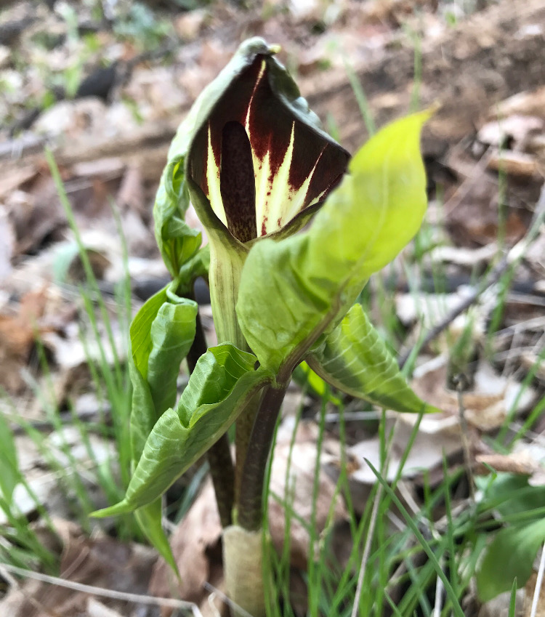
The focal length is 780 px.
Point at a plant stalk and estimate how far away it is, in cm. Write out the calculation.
Location: (219, 446)
Endpoints: (198, 312), (229, 523)
Size in the image = sqrt((229 - 198)^2 + (523 - 312)^2) = 213 px
Physical size: about 8.0 cm
Distance = focal length * physical size / size in the image = 780 * 8.0 / 213 = 29.3 cm
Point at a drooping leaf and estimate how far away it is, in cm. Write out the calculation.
Location: (158, 383)
Endpoints: (162, 555), (166, 287)
Size in the image = sqrt((166 - 162)^2 + (555 - 287)^2) = 268 px
Physical size: about 8.5 cm
Distance = focal length * physical size / size in the image = 780 * 8.5 / 268 = 24.7 cm
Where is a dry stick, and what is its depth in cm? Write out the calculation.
Location: (465, 441)
Endpoints: (459, 380), (474, 503)
Size in the image = sqrt((474 - 459)^2 + (503 - 380)^2) = 124 px
Physical size: about 4.8 cm
Distance = focal length * physical size / size in the image = 780 * 4.8 / 124 = 30.2 cm
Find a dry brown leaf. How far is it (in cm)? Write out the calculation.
Location: (474, 402)
Endpoints: (412, 384), (527, 405)
Size in the image = sqrt((527 - 412)^2 + (405 - 384)^2) = 117 px
Physical size: about 6.0 cm
Distance = focal length * physical size / size in the image = 780 * 6.0 / 117 = 40.0 cm
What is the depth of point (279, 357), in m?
0.22
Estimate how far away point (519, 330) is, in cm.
44.1
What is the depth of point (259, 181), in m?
0.25
